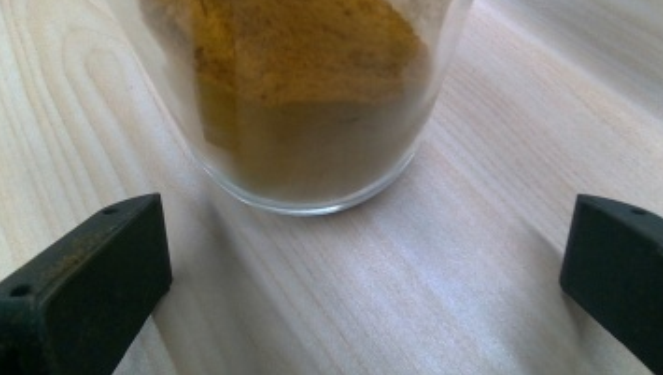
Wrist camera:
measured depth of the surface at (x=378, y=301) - 112 mm
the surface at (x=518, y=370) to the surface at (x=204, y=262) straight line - 89 mm
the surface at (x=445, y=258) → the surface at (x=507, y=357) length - 29 mm
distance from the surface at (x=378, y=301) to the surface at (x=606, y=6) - 150 mm
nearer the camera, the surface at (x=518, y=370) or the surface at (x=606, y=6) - The surface at (x=518, y=370)
